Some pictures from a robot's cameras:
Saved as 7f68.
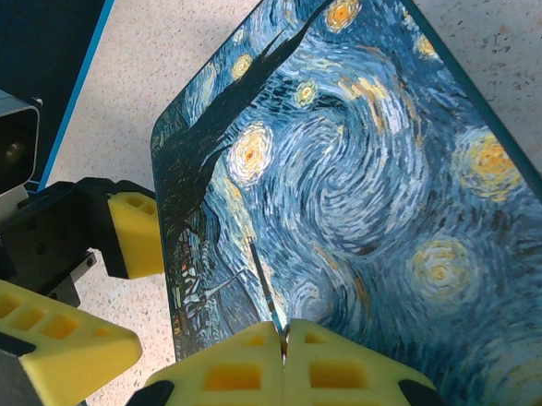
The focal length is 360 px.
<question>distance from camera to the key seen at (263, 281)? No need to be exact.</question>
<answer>It's about 113 mm away.</answer>
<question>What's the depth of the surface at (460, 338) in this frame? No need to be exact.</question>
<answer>The surface at (460, 338) sits about 73 mm away.</answer>
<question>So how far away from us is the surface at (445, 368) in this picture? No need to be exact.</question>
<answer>Depth: 74 mm.</answer>
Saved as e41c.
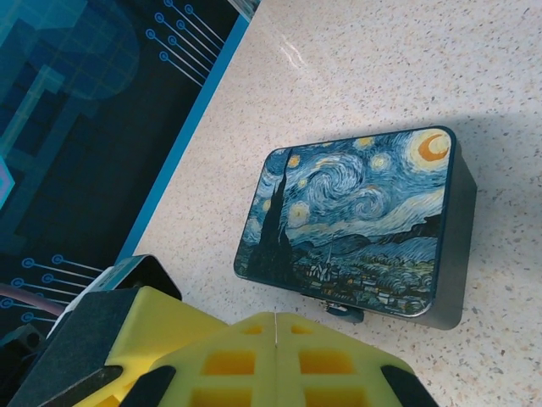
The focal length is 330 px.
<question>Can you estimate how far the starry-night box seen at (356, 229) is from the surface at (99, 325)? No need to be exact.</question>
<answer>I'd say 173 mm.</answer>
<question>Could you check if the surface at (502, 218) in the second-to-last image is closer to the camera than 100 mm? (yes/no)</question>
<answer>yes</answer>
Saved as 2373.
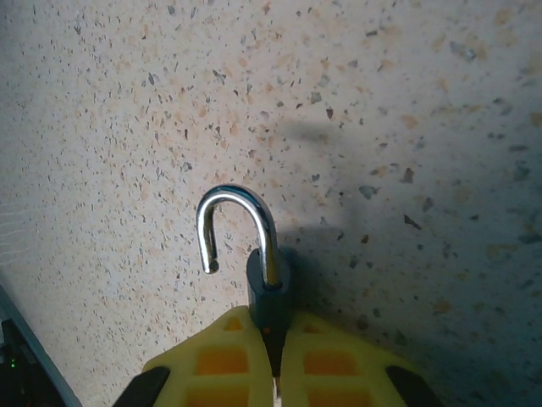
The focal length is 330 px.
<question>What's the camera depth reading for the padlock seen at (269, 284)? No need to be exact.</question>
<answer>It's 76 mm away.</answer>
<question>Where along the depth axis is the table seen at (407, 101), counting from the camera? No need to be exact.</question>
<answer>I'd estimate 69 mm.</answer>
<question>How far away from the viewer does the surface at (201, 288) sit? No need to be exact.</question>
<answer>Maybe 130 mm.</answer>
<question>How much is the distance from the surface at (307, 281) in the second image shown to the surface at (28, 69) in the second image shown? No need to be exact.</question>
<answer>Estimated: 566 mm.</answer>
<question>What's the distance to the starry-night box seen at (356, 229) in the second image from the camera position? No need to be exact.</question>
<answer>235 mm or so.</answer>
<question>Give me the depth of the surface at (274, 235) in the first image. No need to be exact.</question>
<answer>Its depth is about 115 mm.</answer>
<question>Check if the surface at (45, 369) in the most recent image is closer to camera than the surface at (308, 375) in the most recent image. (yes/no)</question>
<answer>no</answer>
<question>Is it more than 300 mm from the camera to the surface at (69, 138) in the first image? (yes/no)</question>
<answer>yes</answer>
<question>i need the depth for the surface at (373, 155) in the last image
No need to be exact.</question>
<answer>I'd say 76 mm.</answer>
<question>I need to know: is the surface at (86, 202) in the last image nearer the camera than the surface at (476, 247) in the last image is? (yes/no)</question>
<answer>no</answer>
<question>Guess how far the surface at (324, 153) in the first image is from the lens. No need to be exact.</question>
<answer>Roughly 108 mm from the viewpoint.</answer>
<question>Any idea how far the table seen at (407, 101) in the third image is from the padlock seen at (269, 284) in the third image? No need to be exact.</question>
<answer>Looks like 49 mm.</answer>
